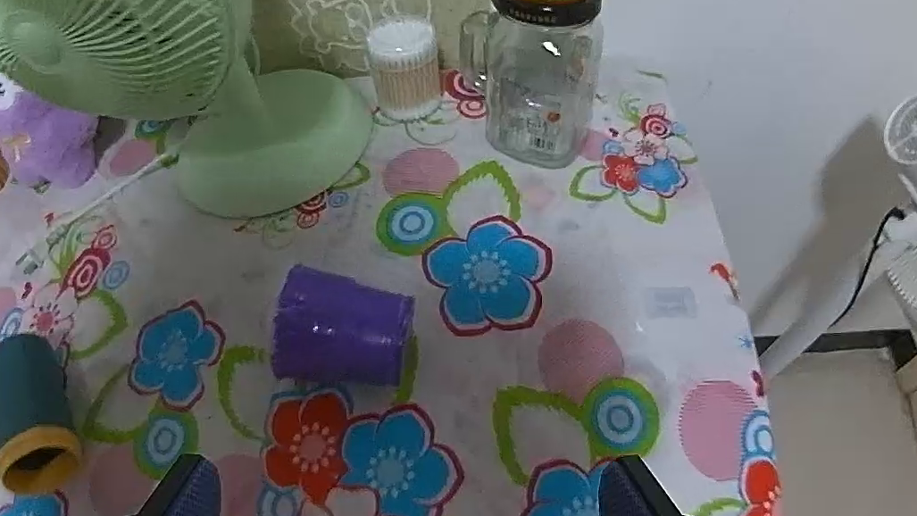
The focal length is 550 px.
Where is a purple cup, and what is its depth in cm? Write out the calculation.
Location: (335, 327)
Edge pixels: (274, 317), (405, 344)
Size in pixels = √((405 - 274)² + (344 - 317)²) = 134 px
Actual size ≈ 7.2 cm
Distance from the camera = focal length × actual size / size in pixels = 550 × 7.2 / 134 = 29.6 cm
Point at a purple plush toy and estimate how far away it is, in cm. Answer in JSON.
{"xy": [43, 141], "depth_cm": 42.2}
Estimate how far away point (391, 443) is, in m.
0.315
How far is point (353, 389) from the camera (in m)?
0.335
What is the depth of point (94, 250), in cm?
42.7
